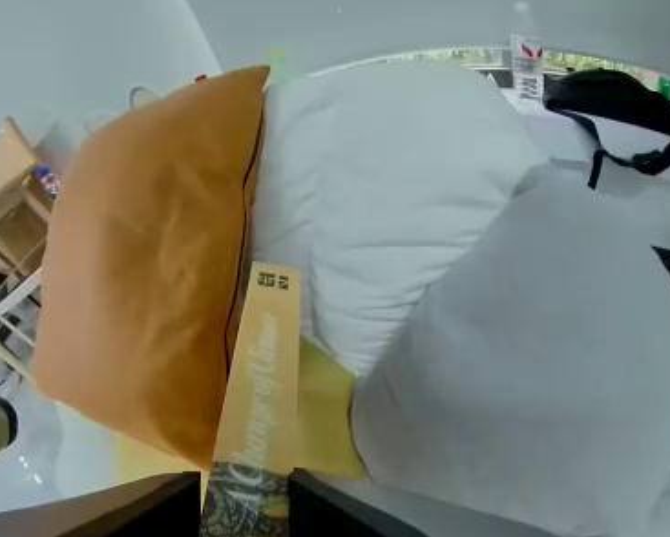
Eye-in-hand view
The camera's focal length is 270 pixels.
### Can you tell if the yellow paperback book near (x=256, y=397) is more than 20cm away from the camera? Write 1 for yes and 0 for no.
0

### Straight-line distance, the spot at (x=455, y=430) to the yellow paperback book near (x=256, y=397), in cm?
The actual distance between the spot at (x=455, y=430) and the yellow paperback book near (x=256, y=397) is close to 14.7cm.

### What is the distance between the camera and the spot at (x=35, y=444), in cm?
From where the picture was taken, the spot at (x=35, y=444) is about 49.9cm away.

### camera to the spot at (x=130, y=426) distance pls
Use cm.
The distance from the camera to the spot at (x=130, y=426) is 20.7cm.

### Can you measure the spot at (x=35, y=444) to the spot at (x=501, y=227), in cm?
A straight line from the spot at (x=35, y=444) to the spot at (x=501, y=227) would be 142.0cm long.

